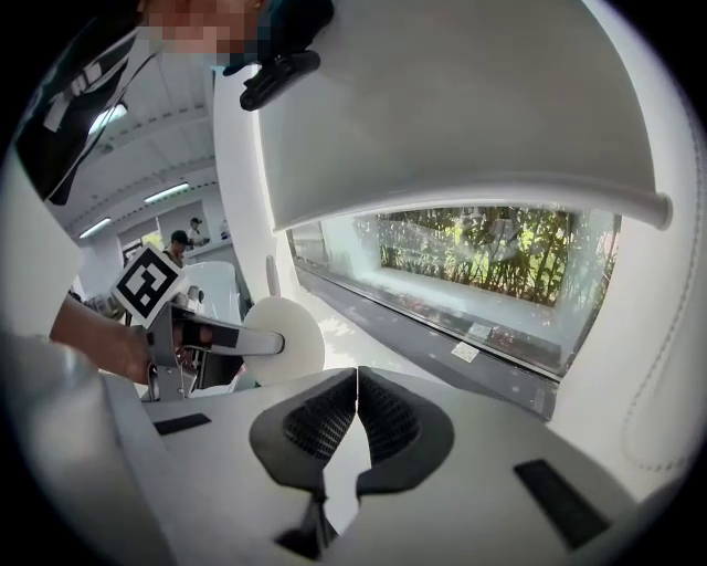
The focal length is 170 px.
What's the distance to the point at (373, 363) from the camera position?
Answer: It's about 36.2 cm away.
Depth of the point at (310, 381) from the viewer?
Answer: Somewhere near 8.3 cm.
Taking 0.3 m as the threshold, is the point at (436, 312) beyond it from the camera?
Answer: yes
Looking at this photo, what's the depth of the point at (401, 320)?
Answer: Roughly 41.8 cm from the viewpoint.
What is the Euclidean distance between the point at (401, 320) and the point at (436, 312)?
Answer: ~9.6 cm
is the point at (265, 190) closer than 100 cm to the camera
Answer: yes
